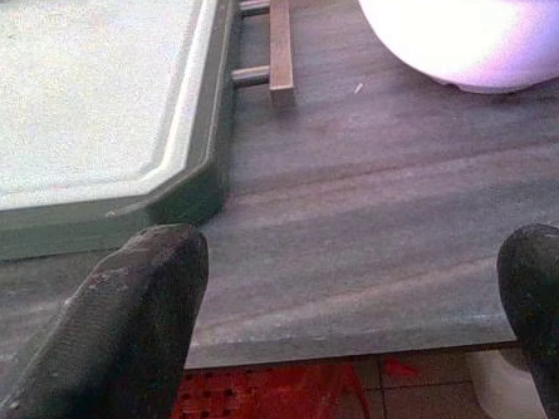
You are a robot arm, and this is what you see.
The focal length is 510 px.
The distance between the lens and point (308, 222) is eight inches.
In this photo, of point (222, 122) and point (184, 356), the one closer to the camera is point (184, 356).
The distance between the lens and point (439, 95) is ten inches.
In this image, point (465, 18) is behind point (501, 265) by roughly four inches.
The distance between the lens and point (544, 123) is nine inches.
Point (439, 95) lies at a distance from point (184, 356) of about eight inches.
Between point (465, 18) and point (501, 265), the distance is five inches.
